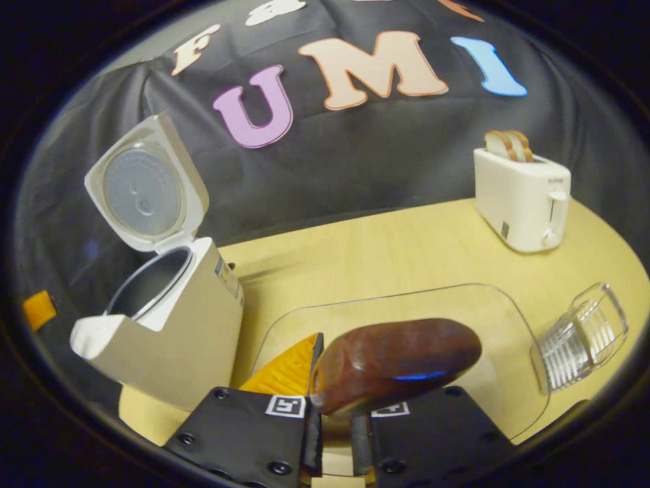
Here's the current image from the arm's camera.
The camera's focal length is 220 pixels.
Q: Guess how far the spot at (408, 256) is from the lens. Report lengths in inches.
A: 14.9 inches
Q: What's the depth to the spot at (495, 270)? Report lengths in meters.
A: 0.266 meters
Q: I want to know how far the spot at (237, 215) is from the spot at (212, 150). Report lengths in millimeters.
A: 295 millimeters
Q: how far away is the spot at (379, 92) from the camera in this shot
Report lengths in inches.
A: 17.4 inches
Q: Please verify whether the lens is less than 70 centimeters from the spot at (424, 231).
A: yep
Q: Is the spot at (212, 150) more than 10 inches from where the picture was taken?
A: yep
